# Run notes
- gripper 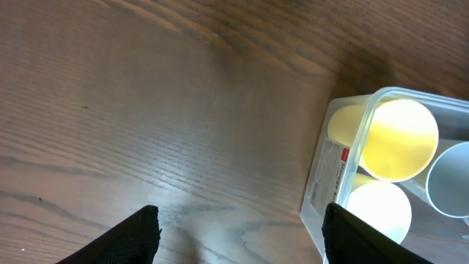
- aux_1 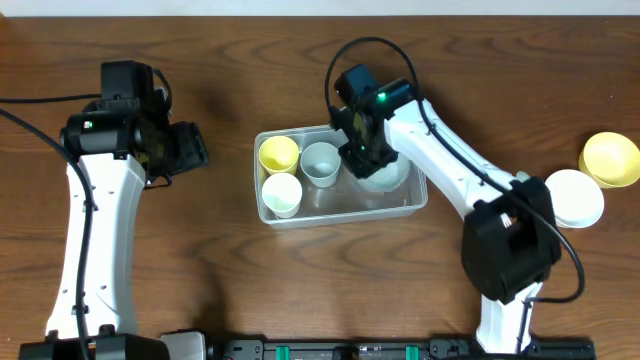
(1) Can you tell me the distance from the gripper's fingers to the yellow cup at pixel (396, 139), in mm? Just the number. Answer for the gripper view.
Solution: 221
